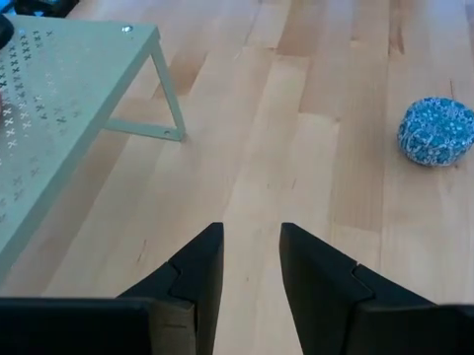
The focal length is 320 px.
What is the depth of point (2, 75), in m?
0.249
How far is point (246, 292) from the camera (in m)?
0.273
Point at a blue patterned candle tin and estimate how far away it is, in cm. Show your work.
Pixel: (440, 126)
Endpoints: (422, 164), (454, 100)
Apparent size = √((454 − 422)² + (164 − 100)²) = 72 px
Physical size ≈ 7.0 cm
Depth = focal length × physical size ÷ apparent size = 320 × 7.0 ÷ 72 = 31.1 cm
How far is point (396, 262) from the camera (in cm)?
27.0
